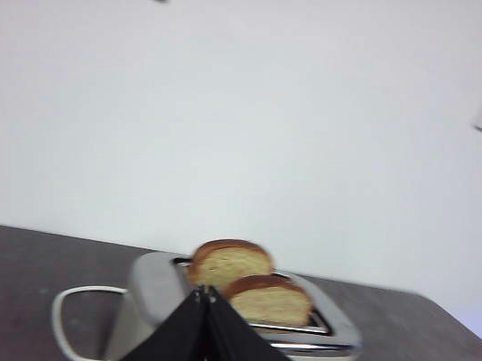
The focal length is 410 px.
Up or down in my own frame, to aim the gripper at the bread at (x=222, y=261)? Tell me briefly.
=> Move the gripper down.
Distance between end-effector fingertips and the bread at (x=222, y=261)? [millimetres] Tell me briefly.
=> Close to 325 millimeters.
